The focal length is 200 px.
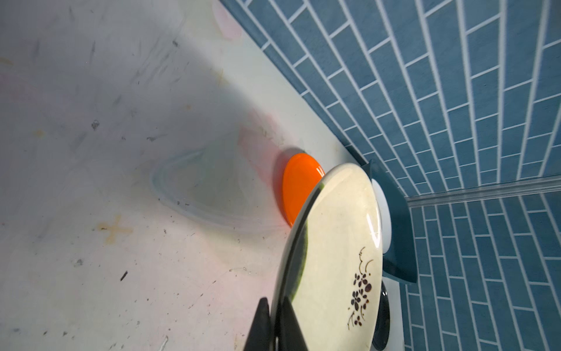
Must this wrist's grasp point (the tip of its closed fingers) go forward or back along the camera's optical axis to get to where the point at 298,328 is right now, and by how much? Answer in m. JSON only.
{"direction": "back", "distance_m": 0.021}

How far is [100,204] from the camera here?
0.534 feet

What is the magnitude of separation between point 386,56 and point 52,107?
0.45 meters

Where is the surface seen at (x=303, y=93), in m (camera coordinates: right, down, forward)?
(0.068, -0.209, 0.446)

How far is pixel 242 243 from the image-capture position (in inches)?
9.92

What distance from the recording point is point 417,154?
0.57 metres

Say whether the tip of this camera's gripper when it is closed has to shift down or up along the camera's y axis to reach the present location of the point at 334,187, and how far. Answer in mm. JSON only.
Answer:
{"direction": "up", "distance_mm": 54}

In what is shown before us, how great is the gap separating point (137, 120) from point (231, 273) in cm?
18.2

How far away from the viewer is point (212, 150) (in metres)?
0.24

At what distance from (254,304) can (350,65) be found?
0.42 meters

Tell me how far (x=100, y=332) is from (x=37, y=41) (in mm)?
216

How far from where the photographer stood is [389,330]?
56.0cm

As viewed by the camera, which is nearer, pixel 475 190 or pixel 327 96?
pixel 327 96

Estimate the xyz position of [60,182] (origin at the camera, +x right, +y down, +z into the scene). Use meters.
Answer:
(-0.161, -0.007, 0.149)

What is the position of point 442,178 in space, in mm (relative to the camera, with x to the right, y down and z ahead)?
(570, -41, 660)

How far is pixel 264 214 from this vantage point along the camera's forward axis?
0.29 metres

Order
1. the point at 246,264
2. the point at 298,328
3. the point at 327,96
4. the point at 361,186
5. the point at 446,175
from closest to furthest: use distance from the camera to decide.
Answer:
the point at 298,328
the point at 361,186
the point at 246,264
the point at 327,96
the point at 446,175

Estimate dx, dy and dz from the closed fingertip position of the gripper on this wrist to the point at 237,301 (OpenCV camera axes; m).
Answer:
(-0.042, 0.070, 0.140)

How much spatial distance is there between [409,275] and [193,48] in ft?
2.40

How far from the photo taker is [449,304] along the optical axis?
0.64m

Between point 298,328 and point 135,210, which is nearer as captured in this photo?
point 298,328

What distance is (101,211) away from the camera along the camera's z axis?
0.16 meters

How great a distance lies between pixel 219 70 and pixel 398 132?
460 mm

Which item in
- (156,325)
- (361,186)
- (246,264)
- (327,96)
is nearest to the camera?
(361,186)

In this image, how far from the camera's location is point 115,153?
176 mm

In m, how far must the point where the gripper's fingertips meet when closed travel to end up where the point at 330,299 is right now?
0.07

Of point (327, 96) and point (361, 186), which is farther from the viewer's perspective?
point (327, 96)
